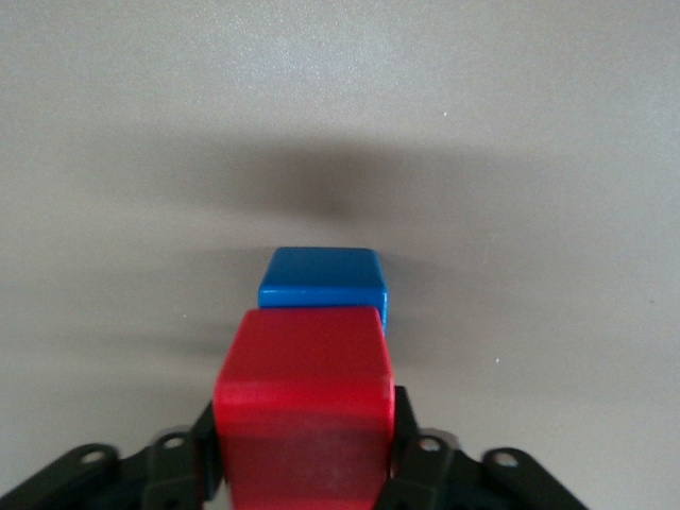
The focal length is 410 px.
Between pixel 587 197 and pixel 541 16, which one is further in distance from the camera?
pixel 587 197

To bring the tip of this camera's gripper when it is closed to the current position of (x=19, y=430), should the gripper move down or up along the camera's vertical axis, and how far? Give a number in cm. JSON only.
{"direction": "down", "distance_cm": 3.9}

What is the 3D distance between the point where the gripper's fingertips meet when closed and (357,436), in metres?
0.048

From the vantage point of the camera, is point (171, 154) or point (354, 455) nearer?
point (354, 455)

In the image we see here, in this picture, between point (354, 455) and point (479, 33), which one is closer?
point (354, 455)

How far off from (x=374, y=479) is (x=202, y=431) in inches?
2.11

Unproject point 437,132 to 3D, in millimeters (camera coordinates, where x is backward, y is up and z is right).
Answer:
(-182, 55, 42)

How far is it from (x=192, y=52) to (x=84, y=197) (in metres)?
0.083

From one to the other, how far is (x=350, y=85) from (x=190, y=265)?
112mm

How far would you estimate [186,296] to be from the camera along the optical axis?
206mm

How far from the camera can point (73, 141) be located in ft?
0.590

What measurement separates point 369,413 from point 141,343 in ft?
0.487

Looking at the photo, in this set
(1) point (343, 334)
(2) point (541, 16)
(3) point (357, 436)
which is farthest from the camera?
(2) point (541, 16)

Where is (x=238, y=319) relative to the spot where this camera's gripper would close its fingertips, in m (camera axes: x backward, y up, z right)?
(-0.047, 0.028, -0.043)

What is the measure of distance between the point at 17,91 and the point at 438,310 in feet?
0.704

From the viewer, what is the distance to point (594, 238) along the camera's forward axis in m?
0.201

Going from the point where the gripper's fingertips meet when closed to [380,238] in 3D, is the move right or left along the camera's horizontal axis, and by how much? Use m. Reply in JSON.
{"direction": "right", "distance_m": 0.029}

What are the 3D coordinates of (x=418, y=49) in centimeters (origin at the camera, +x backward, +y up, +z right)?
(-17.1, 8.7, 3.2)

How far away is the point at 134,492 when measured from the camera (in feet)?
0.338

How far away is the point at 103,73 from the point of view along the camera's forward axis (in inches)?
6.74

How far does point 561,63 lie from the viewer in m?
0.174

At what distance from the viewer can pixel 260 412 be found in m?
0.116

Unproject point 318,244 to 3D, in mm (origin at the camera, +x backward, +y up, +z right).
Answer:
(-199, 6, -12)

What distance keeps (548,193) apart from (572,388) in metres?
0.115

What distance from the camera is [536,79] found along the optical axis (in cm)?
17.6

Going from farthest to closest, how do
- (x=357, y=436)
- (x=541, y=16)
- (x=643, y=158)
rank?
(x=643, y=158) > (x=541, y=16) > (x=357, y=436)

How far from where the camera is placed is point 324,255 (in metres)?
0.189
